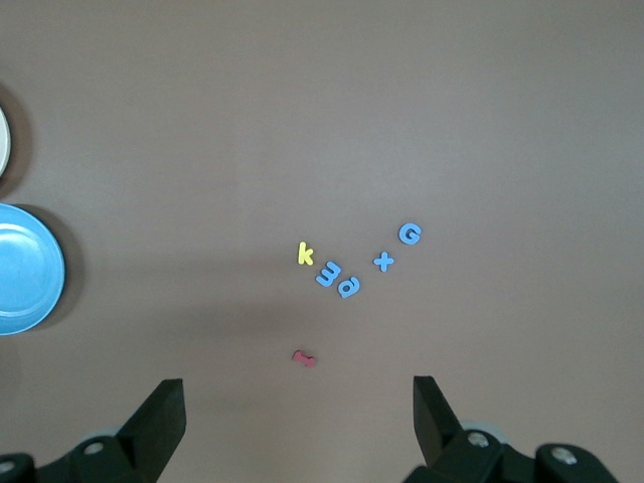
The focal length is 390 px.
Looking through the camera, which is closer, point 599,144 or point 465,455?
point 465,455

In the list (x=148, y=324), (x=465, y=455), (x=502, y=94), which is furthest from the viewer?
(x=148, y=324)

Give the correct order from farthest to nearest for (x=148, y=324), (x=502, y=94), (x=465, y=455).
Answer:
(x=148, y=324) > (x=502, y=94) > (x=465, y=455)

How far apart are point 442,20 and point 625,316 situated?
527mm

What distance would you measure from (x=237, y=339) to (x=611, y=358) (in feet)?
1.917

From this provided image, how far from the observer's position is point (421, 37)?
1.828 ft

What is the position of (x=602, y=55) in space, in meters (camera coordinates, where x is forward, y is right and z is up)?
(0.558, 0.402, 0.271)

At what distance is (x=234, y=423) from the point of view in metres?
0.617

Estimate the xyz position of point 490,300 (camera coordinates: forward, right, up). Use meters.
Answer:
(0.596, 0.255, -0.088)

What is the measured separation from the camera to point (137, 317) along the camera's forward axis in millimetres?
600

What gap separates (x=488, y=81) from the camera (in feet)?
1.847

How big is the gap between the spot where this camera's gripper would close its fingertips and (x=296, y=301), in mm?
435

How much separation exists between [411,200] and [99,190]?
46.8cm

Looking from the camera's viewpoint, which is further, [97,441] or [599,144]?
[599,144]

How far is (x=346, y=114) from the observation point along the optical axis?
0.569 metres

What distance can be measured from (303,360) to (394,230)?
24.4 cm

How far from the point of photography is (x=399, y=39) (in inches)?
21.96

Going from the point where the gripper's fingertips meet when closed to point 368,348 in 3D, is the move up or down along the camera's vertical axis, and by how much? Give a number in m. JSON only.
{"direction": "down", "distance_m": 0.104}

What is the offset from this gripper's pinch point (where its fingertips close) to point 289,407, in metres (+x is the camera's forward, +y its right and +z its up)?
(0.450, -0.045, -0.200)

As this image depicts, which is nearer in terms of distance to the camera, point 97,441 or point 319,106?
point 97,441

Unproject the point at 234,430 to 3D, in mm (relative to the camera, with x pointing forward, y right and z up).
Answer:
(618, -143, -299)

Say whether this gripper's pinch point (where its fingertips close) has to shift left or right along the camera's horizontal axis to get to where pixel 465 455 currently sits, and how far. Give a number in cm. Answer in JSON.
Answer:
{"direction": "right", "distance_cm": 4.6}

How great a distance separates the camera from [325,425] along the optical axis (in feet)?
2.024

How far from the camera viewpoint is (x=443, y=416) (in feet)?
0.383

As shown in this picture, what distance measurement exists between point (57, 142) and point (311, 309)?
45.4cm

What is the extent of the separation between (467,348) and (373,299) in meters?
0.167

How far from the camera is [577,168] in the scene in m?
0.575
